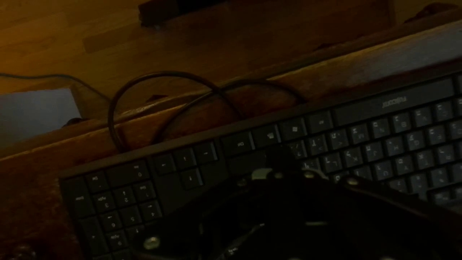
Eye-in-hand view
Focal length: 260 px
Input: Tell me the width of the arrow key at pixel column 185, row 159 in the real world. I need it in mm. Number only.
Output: 17
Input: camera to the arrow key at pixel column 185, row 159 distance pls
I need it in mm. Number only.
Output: 238
